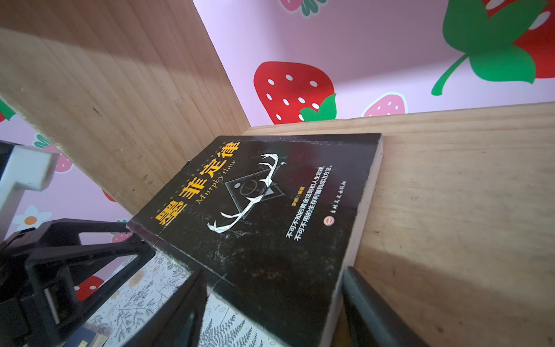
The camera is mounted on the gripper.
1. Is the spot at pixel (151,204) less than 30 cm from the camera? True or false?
true
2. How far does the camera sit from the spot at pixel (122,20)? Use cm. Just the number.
18
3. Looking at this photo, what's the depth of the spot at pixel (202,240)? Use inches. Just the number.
6
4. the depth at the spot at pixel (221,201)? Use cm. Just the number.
17
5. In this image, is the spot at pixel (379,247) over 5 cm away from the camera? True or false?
true
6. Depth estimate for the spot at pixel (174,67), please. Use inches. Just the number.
9
